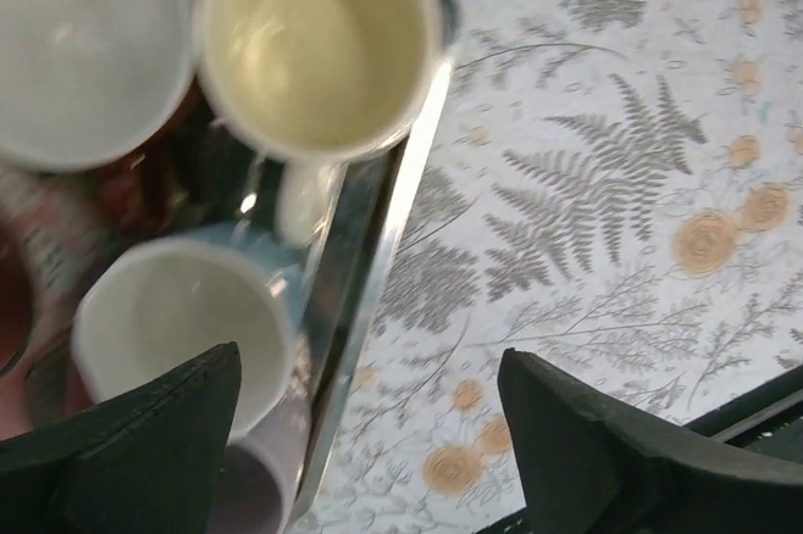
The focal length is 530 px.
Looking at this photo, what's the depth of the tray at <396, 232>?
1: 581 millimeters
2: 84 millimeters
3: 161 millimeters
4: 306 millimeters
4
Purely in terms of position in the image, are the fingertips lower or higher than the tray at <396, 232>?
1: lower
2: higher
1
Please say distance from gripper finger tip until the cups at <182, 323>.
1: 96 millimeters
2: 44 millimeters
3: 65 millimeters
1
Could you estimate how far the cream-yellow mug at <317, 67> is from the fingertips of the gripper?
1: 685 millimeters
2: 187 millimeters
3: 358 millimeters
2
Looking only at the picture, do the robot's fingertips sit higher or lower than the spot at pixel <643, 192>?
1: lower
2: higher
1
